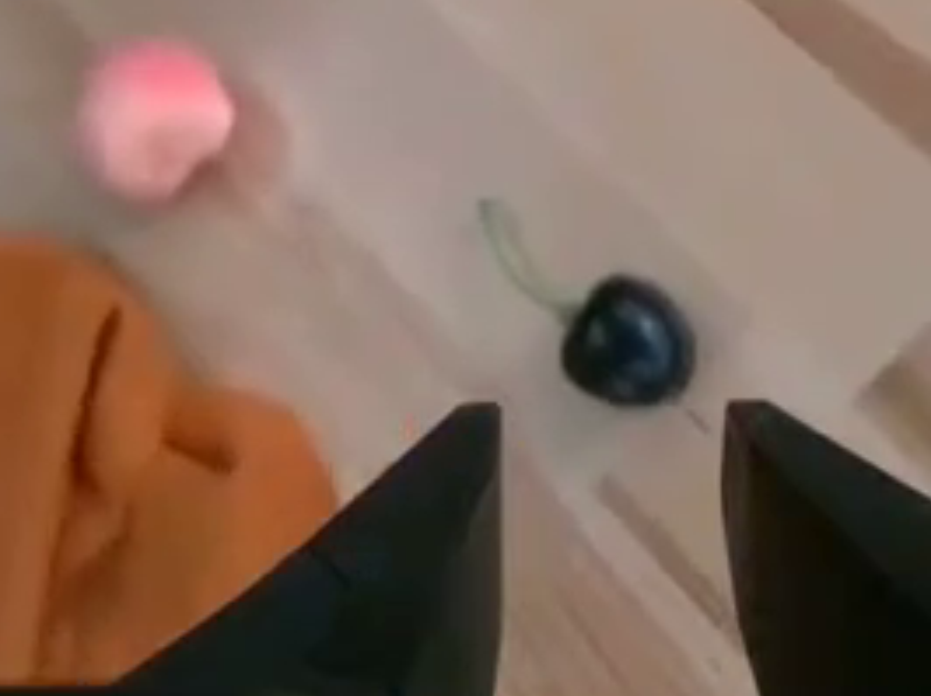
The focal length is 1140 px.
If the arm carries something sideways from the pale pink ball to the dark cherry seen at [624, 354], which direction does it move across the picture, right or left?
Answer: right
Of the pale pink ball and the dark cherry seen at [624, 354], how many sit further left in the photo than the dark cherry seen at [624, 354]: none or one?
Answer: one
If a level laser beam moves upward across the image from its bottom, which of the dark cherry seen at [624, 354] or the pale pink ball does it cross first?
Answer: the dark cherry
